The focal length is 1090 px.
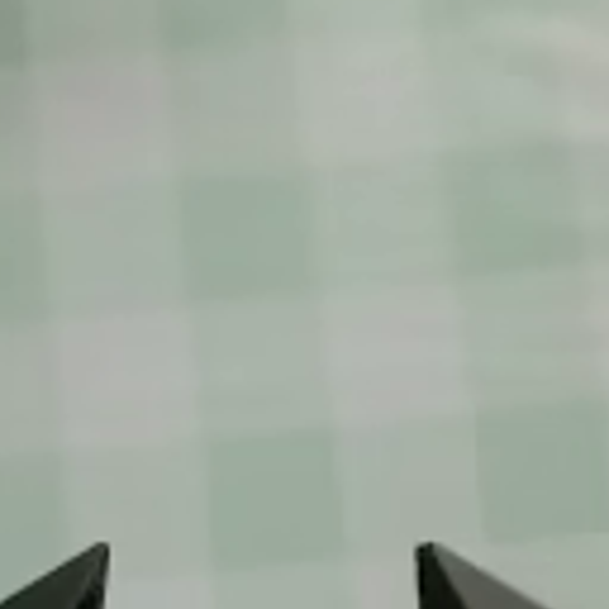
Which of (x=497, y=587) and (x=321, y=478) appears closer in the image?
(x=497, y=587)

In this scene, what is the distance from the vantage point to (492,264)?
0.34m

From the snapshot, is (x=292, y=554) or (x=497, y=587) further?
(x=292, y=554)

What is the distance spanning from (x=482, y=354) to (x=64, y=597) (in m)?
0.19

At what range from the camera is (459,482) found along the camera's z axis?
323 millimetres

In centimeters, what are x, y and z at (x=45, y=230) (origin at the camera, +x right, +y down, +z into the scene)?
(-7.8, -2.2, 32.5)

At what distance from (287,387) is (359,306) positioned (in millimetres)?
33

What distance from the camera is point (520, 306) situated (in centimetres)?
33.4

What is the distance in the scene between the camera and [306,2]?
0.34 meters

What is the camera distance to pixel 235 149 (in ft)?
1.10

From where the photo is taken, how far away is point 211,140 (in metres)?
0.33

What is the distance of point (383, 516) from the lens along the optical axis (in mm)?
319

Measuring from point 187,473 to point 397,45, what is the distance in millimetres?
147

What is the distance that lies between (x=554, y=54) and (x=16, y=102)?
167 millimetres

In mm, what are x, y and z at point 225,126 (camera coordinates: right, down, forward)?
(-24, -54, 336)

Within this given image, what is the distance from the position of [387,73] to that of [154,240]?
89mm

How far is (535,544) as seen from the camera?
1.055 ft

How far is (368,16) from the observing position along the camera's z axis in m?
0.35

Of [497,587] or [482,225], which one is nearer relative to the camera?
[497,587]

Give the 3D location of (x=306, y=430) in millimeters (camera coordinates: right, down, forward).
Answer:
(1, 37, 321)

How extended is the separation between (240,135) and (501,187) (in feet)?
0.27
